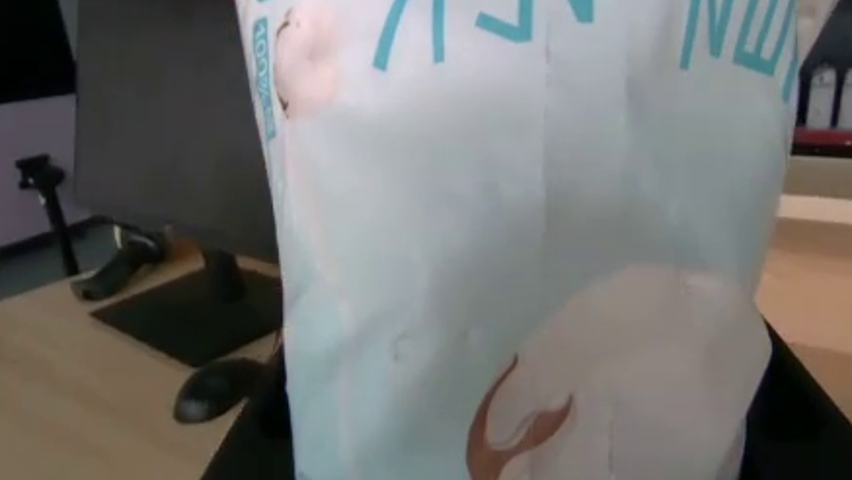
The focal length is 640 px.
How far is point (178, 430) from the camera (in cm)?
47.1
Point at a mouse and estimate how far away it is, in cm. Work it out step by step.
Location: (227, 379)
Opposite edges: (206, 366), (229, 411)
Size in the image = √((229 − 206)² + (411 − 366)²) = 51 px
Actual size ≈ 4.2 cm
Depth = focal length × actual size / size in the image = 640 × 4.2 / 51 = 52.7 cm
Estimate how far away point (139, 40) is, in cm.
66.4
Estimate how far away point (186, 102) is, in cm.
59.9
